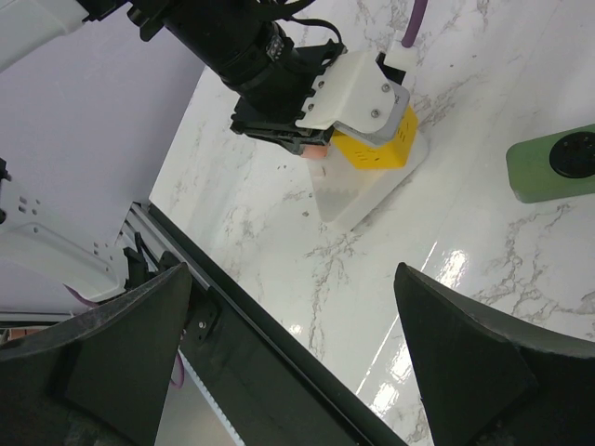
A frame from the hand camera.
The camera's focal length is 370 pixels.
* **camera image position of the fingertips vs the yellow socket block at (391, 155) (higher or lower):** lower
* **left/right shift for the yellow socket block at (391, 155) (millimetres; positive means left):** -91
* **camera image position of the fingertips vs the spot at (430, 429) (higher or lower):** higher
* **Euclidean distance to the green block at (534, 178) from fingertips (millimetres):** 245
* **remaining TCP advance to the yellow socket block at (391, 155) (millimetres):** 182
